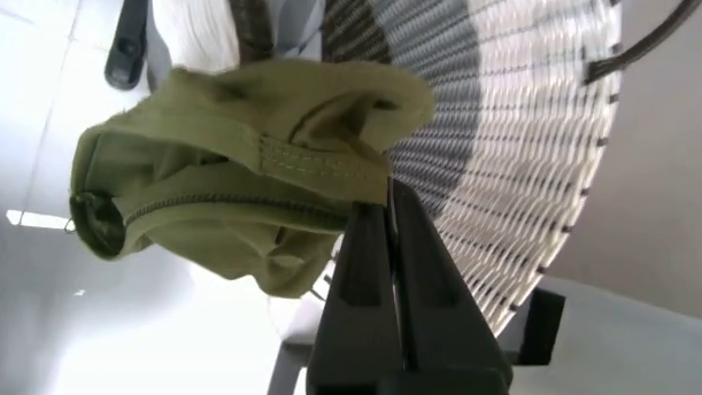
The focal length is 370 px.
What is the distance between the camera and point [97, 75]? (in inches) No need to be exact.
I'd estimate 20 in.
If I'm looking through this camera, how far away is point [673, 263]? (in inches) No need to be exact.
Maybe 28 in.
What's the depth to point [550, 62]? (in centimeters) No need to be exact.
Roughly 36 cm from the viewpoint.
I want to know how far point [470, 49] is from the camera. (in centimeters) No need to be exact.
The camera is 43 cm from point [470, 49].
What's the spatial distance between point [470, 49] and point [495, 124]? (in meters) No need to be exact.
Best guess: 0.10 m.
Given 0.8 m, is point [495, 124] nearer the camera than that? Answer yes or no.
yes
